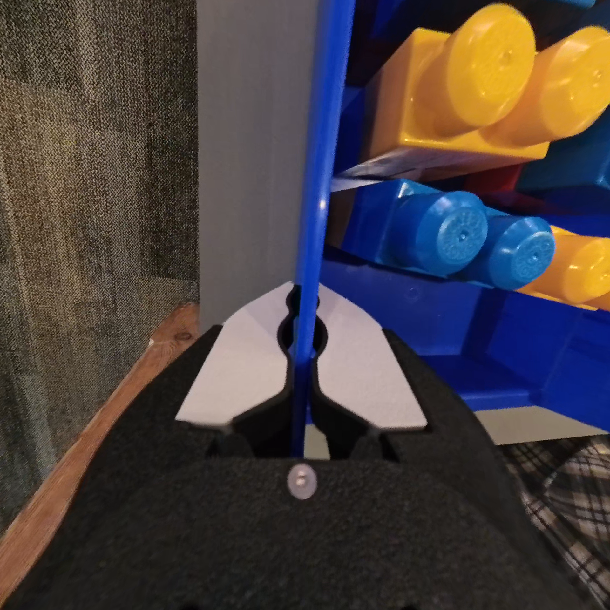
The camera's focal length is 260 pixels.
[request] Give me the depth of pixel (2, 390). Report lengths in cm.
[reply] 88.0 cm
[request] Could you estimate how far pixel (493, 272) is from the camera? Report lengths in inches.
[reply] 3.7 in
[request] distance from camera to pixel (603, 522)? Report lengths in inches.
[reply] 13.1 in
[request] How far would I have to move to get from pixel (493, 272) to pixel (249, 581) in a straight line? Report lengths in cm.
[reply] 11.1 cm
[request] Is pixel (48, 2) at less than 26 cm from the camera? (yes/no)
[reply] no
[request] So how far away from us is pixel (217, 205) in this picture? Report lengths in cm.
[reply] 15.4 cm
